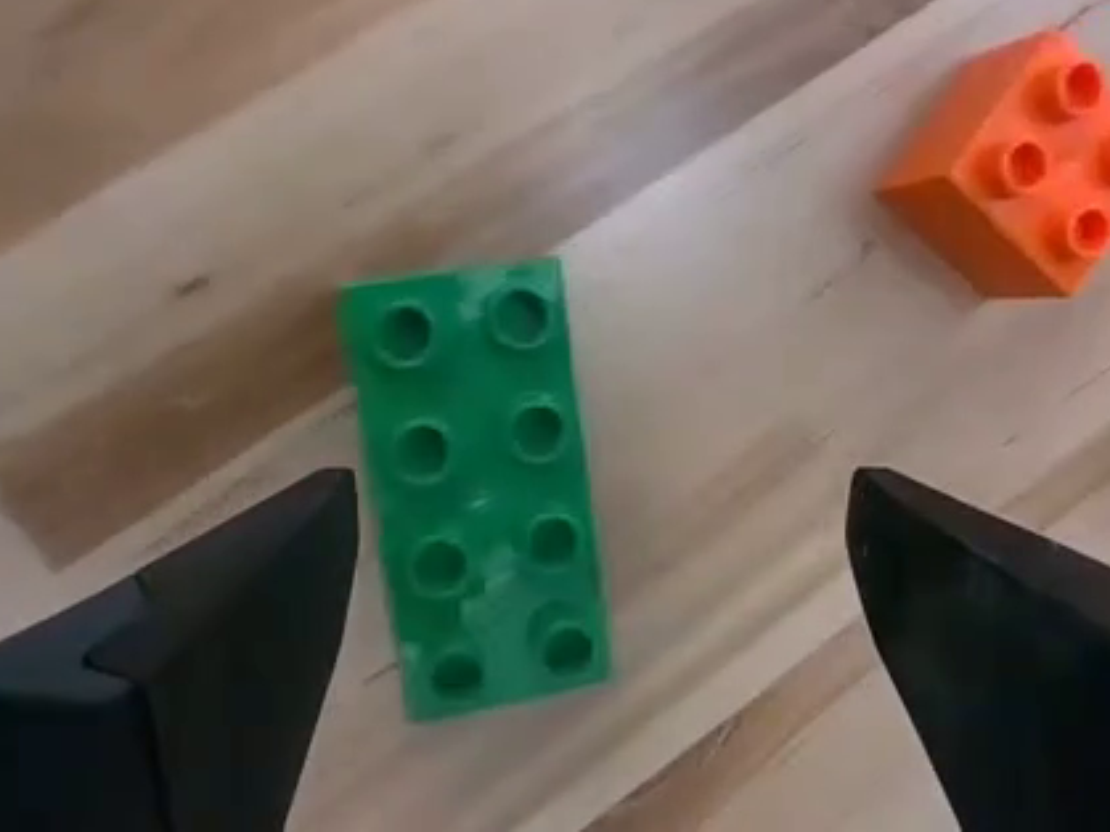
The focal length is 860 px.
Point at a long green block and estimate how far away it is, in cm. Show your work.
Pixel: (478, 494)
Edge pixels: (447, 271), (511, 703)
Size in the image = √((511 - 447)² + (703 - 271)²) = 437 px
Real size ≈ 6.3 cm
Distance from the camera = focal length · real size / size in the image = 860 · 6.3 / 437 = 12.4 cm
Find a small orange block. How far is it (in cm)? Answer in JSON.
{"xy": [1031, 155], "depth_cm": 13.7}
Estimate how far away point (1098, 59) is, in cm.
16.2
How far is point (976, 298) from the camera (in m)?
0.160
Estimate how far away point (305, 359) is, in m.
0.136
